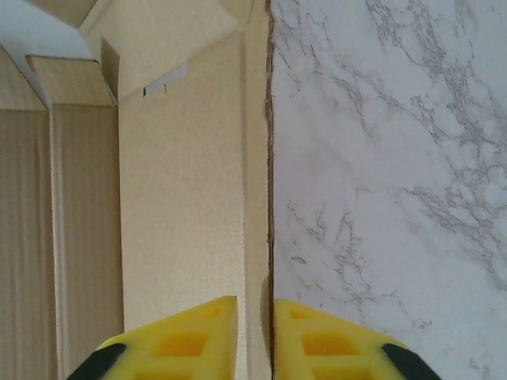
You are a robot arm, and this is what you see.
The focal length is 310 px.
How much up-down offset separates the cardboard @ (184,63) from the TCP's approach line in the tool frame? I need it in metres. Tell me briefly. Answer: Shift 0.065 m up to line up.
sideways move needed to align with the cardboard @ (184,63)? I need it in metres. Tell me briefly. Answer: It comes to 0.041 m to the left.
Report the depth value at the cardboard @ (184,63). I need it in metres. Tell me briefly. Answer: It's roughly 0.177 m from the lens.
